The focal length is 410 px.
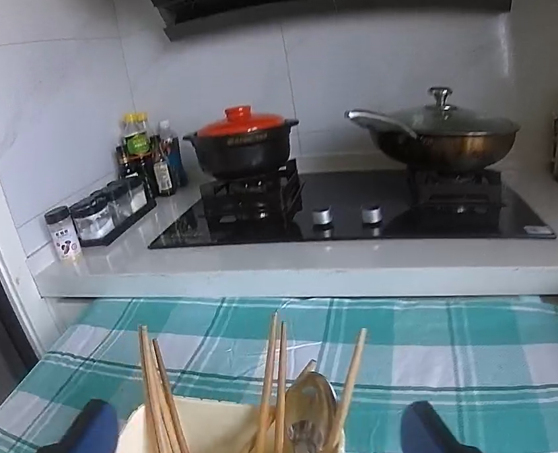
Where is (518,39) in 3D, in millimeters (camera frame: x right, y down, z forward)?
(635, -525, 868)

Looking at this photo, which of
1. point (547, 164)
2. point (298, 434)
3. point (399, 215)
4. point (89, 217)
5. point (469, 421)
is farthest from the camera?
point (547, 164)

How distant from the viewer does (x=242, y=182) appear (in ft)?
2.852

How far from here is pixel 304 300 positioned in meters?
0.609

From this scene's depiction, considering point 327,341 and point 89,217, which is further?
point 89,217

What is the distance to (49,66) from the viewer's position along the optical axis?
80.1 cm

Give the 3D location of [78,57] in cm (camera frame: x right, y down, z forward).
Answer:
(-50.6, -46.1, 90.4)

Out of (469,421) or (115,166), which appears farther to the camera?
(115,166)

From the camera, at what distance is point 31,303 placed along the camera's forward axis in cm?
71.9

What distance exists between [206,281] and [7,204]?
44.7cm

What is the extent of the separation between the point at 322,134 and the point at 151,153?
1.551ft

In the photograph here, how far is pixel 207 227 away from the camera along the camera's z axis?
806 millimetres

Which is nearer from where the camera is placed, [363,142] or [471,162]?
[471,162]

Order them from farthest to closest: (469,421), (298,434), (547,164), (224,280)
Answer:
(547,164), (224,280), (469,421), (298,434)

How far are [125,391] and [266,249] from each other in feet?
1.074

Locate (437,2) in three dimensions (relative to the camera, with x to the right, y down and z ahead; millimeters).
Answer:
(382, -556, 822)

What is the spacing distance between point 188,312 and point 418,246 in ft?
1.250

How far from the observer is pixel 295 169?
3.143ft

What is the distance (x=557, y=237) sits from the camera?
58.6cm

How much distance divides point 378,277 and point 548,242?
1.037 ft

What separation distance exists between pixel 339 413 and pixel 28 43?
0.949m

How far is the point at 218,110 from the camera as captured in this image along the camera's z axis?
3.713 ft

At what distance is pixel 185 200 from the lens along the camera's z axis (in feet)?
3.362
